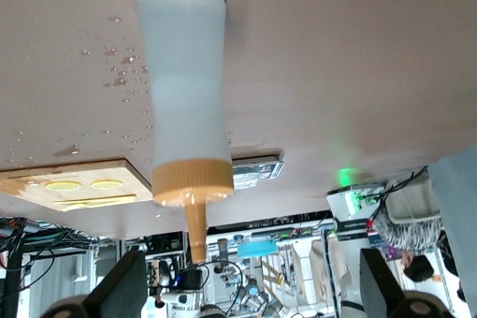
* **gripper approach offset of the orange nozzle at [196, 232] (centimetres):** 7.3
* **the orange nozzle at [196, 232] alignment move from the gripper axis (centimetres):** left: 4.2, down: 2.2
